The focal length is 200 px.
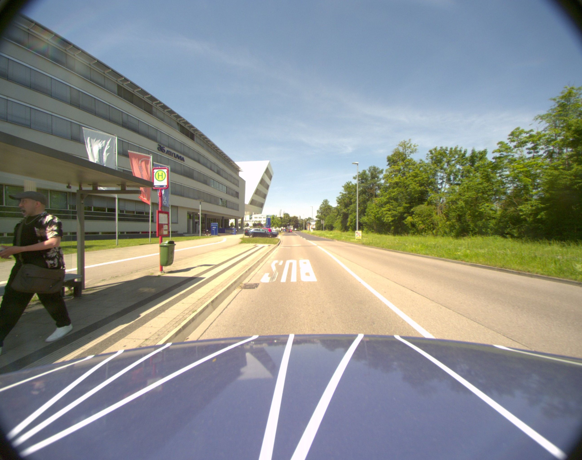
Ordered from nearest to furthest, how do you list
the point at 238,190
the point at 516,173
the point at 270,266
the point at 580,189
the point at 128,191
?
the point at 128,191
the point at 270,266
the point at 580,189
the point at 516,173
the point at 238,190

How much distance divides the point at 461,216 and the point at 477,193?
3.50m

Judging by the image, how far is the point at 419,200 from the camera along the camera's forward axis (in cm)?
3105

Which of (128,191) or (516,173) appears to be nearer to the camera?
(128,191)

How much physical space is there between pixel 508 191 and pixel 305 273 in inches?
1153

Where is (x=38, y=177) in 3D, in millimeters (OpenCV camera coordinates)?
(-3631, -782, 2923)

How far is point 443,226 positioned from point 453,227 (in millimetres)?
2644

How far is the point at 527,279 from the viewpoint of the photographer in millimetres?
6777

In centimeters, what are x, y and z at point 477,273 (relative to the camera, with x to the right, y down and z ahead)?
(722, 159, 796)

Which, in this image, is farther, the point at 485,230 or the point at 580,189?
the point at 485,230

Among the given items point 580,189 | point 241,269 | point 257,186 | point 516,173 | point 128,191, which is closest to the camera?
point 128,191

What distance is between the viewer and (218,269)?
24.4ft

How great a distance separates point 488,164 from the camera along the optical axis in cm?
2089

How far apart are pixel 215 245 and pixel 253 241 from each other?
408 centimetres

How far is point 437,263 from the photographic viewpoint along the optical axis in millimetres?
10070

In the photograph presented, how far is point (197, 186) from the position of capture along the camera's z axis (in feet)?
116

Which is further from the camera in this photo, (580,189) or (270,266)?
(580,189)

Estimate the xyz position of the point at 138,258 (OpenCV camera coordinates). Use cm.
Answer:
(-714, 121, 949)

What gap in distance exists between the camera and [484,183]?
19530 millimetres

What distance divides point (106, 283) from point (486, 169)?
3078 centimetres

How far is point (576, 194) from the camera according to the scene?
12159mm

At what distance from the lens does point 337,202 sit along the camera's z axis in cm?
6688

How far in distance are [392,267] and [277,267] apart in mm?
4912
